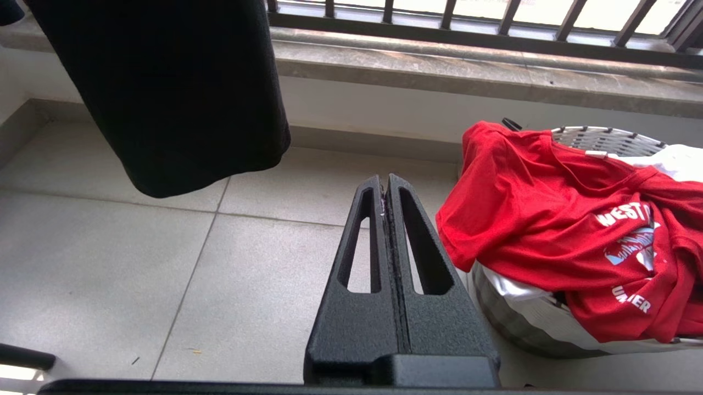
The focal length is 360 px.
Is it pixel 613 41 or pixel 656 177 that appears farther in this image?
pixel 613 41

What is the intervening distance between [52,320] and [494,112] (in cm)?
106.7

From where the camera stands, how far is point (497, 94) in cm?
80.6

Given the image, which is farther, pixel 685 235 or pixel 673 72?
pixel 673 72

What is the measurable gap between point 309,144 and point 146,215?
0.46 metres

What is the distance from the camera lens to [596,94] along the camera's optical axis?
0.78 m

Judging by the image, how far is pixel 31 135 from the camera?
40.06 inches

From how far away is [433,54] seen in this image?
2.706 feet

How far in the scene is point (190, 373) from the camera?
68.1cm

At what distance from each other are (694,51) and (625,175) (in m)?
0.51

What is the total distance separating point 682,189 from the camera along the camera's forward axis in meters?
0.46

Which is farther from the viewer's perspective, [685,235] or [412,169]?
[412,169]

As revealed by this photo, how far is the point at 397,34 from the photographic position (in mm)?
809

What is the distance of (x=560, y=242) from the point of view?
0.42m

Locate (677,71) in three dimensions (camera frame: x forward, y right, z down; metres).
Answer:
(0.801, 0.743, -0.295)

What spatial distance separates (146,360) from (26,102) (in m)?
0.83

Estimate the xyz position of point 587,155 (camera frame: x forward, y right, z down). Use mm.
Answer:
(550, 370, -72)

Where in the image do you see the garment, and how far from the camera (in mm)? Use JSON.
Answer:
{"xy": [549, 219], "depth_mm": 447}
